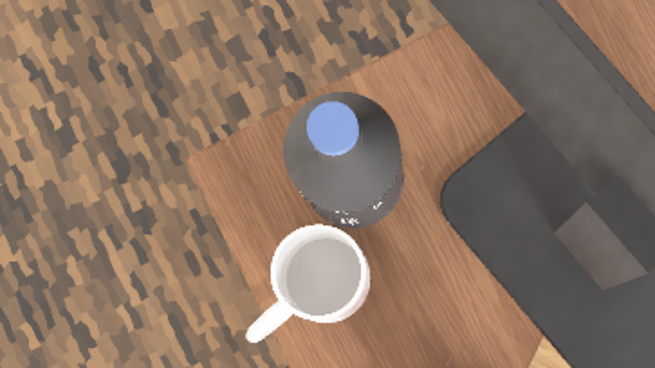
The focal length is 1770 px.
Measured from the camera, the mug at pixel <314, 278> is 4.3 feet away.
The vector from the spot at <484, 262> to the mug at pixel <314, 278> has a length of 0.4 feet.
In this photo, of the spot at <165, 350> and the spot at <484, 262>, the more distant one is the spot at <165, 350>.
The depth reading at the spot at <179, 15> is 7.0 feet.
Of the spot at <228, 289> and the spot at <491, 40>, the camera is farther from the spot at <228, 289>.
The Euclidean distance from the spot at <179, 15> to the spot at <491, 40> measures 3.5 feet.
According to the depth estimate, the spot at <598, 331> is 4.3 feet from the camera.
